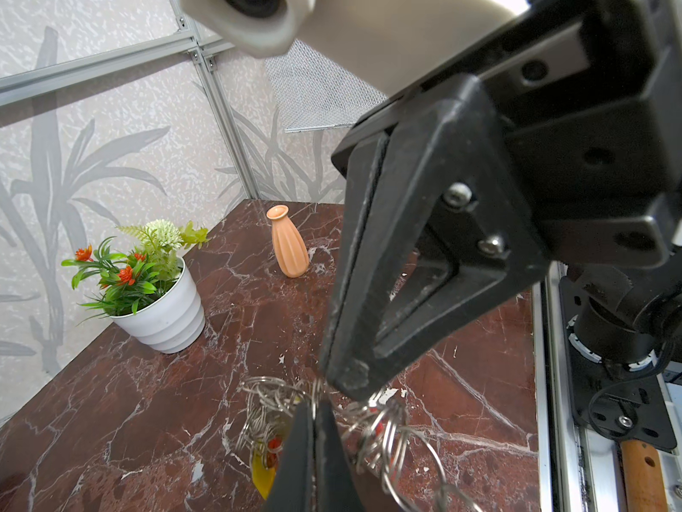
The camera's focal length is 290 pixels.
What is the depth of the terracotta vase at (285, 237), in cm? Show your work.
Physical span ≈ 13.0 cm
Edge pixels: (275, 205), (299, 276)
Span in pixels = √((299 − 275)² + (276 − 205)²) = 75 px
Distance from the camera = focal length × physical span / span in pixels = 290 × 13.0 / 75 = 50.3 cm
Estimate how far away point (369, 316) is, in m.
0.083
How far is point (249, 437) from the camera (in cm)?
35.0
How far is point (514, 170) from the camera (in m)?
0.085
